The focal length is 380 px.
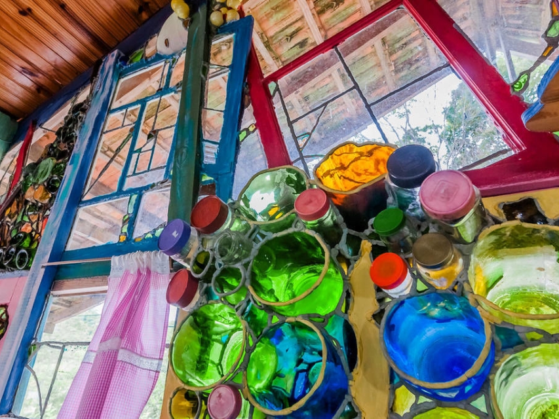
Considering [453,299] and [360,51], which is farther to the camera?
[360,51]

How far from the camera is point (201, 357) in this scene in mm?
912

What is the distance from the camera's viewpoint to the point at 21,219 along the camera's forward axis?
216cm

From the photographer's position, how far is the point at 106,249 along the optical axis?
5.48ft

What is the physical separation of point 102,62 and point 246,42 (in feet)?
4.38

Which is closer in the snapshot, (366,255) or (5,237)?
(366,255)

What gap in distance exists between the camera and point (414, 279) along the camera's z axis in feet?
2.25

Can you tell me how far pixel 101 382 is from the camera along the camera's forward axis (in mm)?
1113

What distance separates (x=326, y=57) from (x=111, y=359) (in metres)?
1.43

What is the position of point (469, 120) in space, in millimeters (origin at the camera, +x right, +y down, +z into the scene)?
(587, -277, 1182)

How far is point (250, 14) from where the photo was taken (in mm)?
1959

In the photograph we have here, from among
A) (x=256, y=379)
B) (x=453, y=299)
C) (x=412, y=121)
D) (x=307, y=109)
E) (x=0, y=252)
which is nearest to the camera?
(x=453, y=299)

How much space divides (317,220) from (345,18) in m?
1.30

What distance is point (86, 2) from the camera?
2.28 meters

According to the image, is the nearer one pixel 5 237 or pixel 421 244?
pixel 421 244

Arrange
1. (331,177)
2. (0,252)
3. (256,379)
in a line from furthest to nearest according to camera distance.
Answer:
(0,252) → (331,177) → (256,379)

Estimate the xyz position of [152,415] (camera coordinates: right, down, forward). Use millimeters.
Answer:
(-437, 707, 1274)

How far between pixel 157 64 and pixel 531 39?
190 centimetres

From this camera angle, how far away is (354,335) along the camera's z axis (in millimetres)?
780

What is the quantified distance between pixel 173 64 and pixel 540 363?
2.19m

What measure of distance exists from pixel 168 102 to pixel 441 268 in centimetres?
183

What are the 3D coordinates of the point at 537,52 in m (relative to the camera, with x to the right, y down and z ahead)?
(0.81, -0.50, 1.21)

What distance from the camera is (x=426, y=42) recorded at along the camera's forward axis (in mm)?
1401
